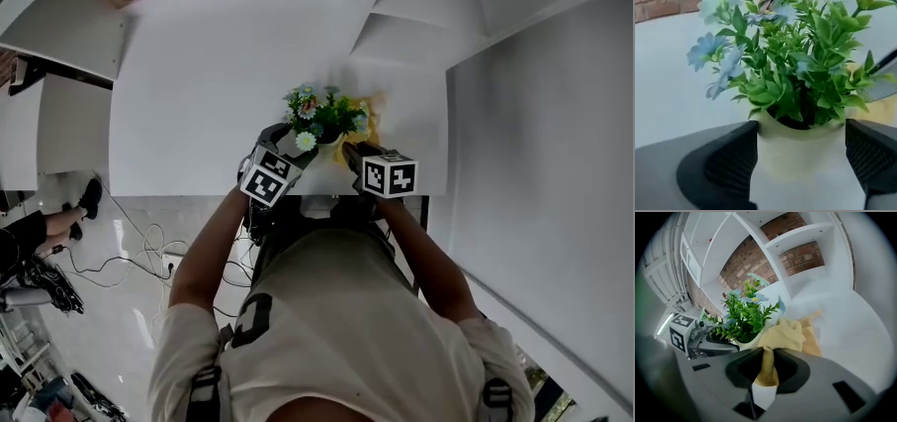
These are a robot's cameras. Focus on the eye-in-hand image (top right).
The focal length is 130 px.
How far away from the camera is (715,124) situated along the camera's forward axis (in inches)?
8.15

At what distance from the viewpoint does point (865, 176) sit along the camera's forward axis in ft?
0.23

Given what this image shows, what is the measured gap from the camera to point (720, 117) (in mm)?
215

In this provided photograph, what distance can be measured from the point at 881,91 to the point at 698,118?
9.60 inches

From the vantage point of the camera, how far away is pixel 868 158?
6.7cm

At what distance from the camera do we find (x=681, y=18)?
0.35 m

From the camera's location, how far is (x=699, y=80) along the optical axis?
25.9 centimetres

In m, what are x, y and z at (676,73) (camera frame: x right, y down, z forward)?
(-0.183, -0.050, 0.263)

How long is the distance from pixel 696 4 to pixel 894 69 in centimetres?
58.3

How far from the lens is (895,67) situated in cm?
9.5

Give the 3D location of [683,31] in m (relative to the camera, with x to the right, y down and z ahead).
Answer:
(-0.253, -0.192, 0.346)

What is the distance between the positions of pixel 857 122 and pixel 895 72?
0.273ft

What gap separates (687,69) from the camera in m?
0.27

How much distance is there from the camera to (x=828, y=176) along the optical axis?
147 mm

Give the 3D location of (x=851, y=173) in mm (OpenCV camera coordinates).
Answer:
(98, 93, 151)
